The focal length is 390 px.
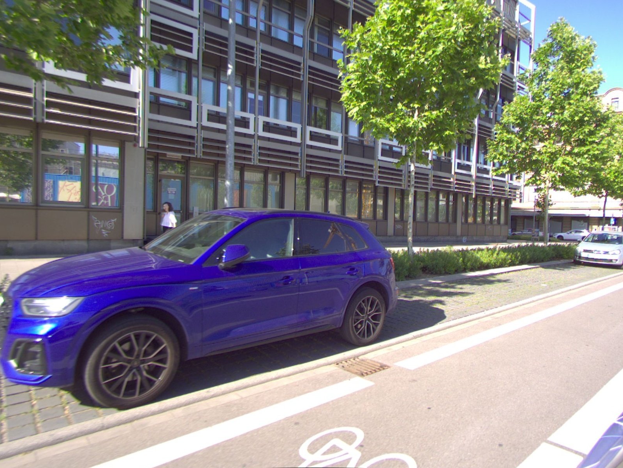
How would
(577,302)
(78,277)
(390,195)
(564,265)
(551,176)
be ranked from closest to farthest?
(78,277) → (577,302) → (564,265) → (551,176) → (390,195)

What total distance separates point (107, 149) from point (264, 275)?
10369mm

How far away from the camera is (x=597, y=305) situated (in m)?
7.63

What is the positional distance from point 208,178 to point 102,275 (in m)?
14.1

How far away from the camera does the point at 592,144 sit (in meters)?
15.5

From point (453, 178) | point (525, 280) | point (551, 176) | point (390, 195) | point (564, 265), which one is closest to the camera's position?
point (525, 280)

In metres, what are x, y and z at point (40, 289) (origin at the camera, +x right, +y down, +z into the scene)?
(-2.13, 0.42, 3.08)

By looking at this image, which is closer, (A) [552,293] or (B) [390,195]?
(A) [552,293]

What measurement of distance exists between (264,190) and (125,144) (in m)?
7.12

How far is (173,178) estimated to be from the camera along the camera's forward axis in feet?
51.6

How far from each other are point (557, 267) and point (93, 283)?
50.3 ft

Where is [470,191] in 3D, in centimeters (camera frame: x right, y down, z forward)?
(1176, -302, 2850)

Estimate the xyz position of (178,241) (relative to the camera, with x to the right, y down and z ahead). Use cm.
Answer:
(-140, 7, 409)

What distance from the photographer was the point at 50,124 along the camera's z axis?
10953 mm

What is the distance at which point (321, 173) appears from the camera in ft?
65.4

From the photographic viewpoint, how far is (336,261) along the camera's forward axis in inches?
181

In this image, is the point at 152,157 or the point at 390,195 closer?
the point at 152,157

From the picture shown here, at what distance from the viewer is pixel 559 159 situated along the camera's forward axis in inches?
651

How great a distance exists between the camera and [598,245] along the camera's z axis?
1565cm

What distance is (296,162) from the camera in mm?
17706

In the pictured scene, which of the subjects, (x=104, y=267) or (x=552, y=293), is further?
(x=552, y=293)

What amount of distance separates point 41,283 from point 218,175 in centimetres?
1398

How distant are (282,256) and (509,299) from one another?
6.00 meters
